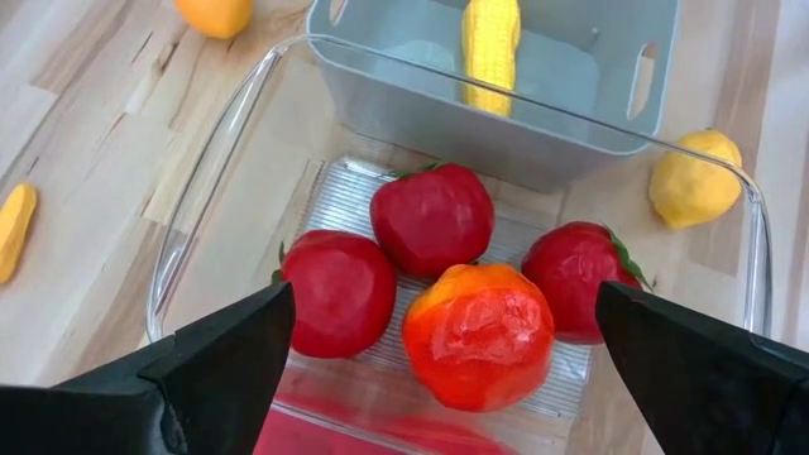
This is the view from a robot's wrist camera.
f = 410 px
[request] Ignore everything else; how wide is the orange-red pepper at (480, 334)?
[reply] 7 centimetres
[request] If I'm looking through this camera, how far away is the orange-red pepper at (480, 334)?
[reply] 18 centimetres
